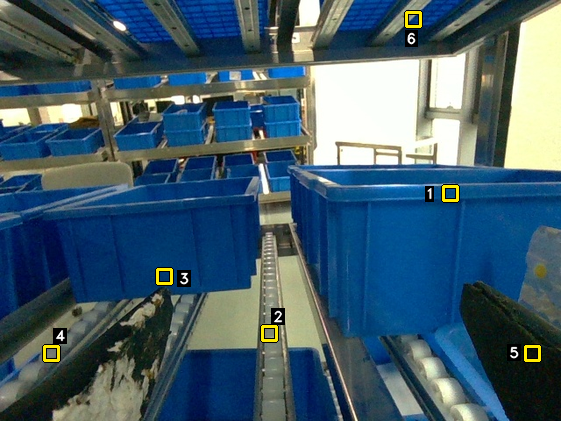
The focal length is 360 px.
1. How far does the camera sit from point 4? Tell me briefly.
Approximately 0.467 meters.
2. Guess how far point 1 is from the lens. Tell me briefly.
The camera is 0.361 meters from point 1.
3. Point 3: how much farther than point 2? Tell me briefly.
Estimated 0.131 meters.
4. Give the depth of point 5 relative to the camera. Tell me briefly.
About 0.076 meters.
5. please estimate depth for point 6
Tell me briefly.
The camera is 0.818 meters from point 6.
